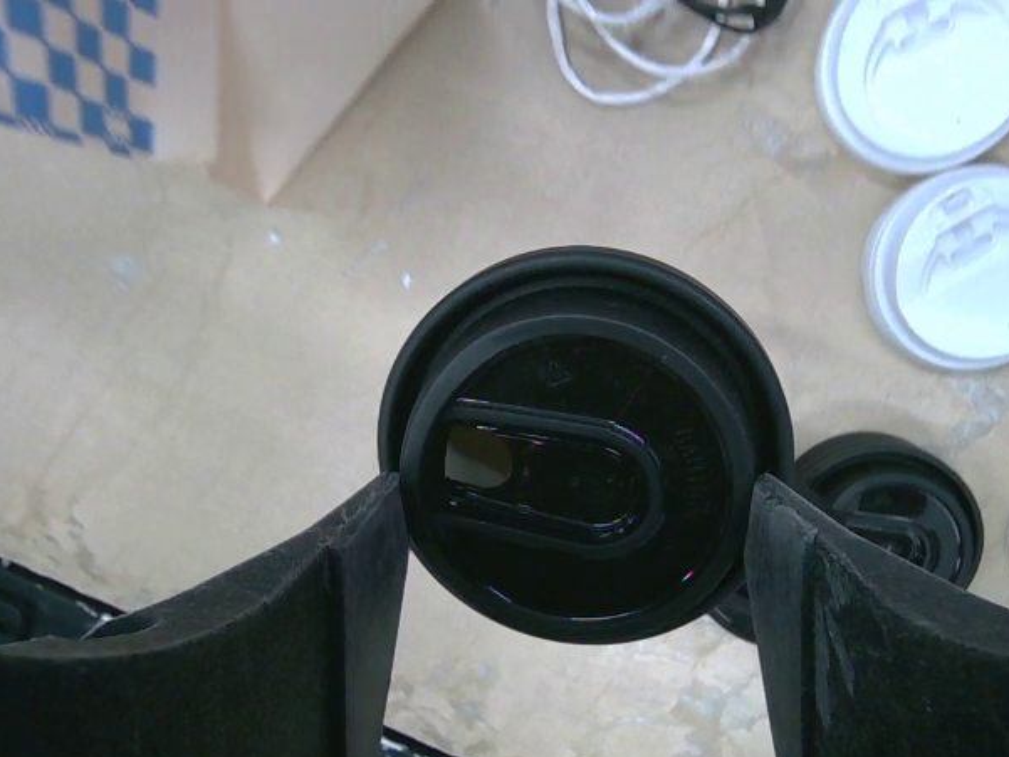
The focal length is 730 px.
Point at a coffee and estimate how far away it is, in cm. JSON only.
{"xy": [586, 338], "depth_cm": 13.5}
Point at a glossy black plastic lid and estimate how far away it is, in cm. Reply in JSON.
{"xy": [586, 479], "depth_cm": 14.4}
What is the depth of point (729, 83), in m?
0.33
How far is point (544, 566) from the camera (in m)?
0.15
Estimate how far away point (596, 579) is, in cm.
14.9
